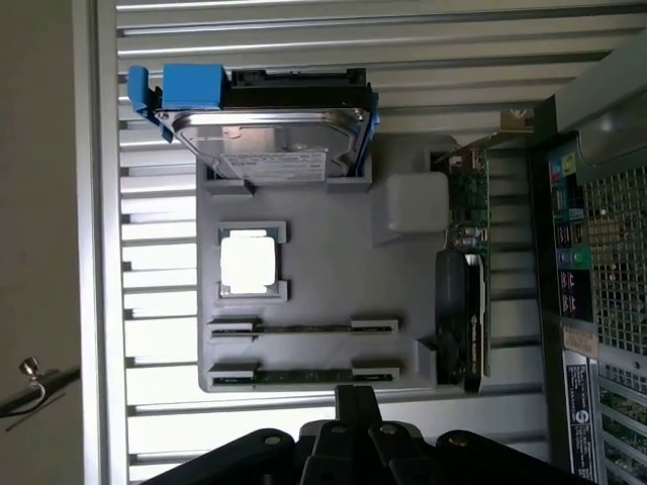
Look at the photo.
Prompt: Which is closer to where the photo was taken from, the grey plastic parts tray at 334,263 or the green expansion card at 471,211?
1: the green expansion card
2: the grey plastic parts tray
Response: 1

Prompt: depth check: the open black tower computer case at 607,201 beyond the silver hard drive at 272,136?
1: Yes
2: No
Response: 1

Prompt: Please tell me the depth of the silver slatted metal bench at 302,41 as seen from the camera.
1: 0.164 metres
2: 0.344 metres
3: 0.724 metres
4: 1.524 metres
Response: 2

Prompt: camera to pixel 123,54 distance pls
1: 0.508 metres
2: 0.342 metres
3: 0.231 metres
4: 0.155 metres
Response: 2

Prompt: Which of the two, the blue plastic carrier at 187,86 or pixel 214,32, is further from the camera?
1: pixel 214,32
2: the blue plastic carrier at 187,86
Response: 1

Prompt: I want to know how far the ram at 302,376 is from the camera.
1: 0.106 metres
2: 0.182 metres
3: 0.312 metres
Response: 3

